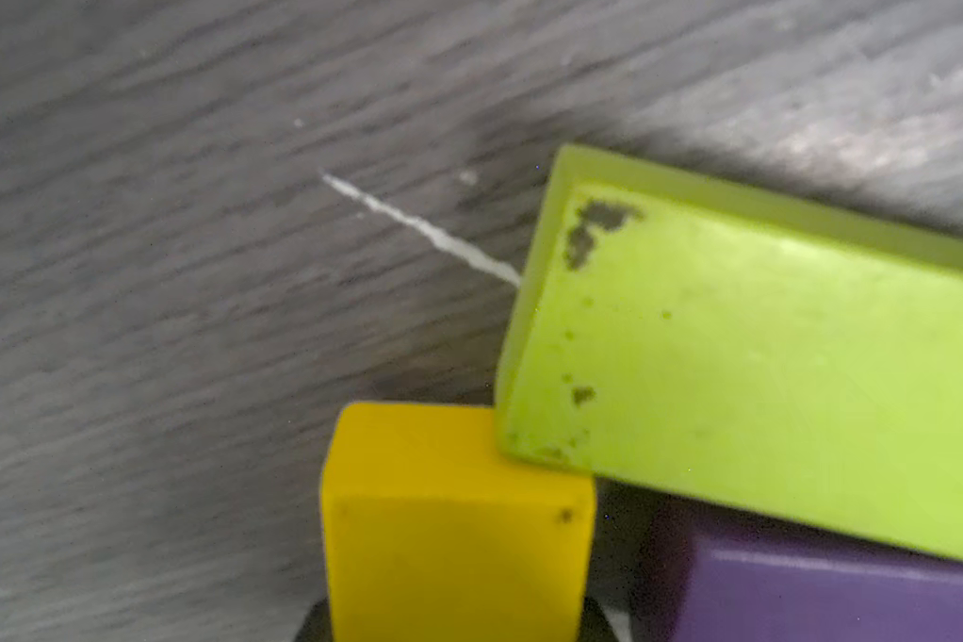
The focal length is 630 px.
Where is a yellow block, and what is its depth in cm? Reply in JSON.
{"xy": [454, 523], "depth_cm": 6.7}
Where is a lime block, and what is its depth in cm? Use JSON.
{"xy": [830, 366], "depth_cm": 6.1}
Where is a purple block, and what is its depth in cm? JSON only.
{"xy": [929, 640], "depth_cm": 7.5}
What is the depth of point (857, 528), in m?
0.069
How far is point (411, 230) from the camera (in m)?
0.074
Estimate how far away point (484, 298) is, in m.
0.077
